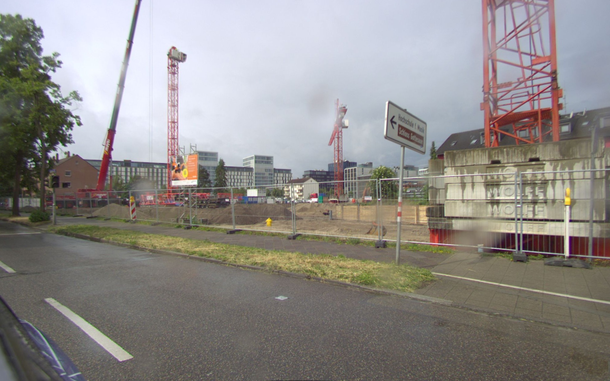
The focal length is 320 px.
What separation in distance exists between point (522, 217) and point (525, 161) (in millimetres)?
1506

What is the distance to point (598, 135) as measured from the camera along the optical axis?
6582mm

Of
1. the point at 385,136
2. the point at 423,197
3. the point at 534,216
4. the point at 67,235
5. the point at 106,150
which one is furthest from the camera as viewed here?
the point at 106,150

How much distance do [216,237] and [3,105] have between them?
20948mm

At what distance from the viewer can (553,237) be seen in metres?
9.87

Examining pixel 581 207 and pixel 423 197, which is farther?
pixel 423 197

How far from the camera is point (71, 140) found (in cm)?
2849

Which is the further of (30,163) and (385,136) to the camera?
(30,163)

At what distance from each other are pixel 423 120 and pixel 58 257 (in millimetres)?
10007

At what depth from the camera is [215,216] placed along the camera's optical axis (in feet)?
173

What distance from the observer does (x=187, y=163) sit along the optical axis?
20810 millimetres

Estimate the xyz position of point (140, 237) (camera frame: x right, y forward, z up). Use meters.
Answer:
(-6.17, 12.26, -1.82)

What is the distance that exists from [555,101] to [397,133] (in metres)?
8.89

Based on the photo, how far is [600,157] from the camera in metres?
7.86

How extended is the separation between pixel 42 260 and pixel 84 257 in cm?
91

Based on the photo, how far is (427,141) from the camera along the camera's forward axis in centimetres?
703

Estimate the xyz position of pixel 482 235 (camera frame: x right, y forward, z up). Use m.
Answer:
(6.18, 10.75, -1.53)

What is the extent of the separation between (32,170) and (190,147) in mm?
17213

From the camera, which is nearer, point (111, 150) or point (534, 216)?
point (534, 216)

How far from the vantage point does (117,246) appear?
1158 centimetres

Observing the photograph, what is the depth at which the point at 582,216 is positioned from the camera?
807 cm

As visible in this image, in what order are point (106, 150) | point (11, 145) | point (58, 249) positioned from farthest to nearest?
point (106, 150) → point (11, 145) → point (58, 249)

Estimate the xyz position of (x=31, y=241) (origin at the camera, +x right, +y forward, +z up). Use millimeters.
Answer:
(-10691, 12625, -2033)
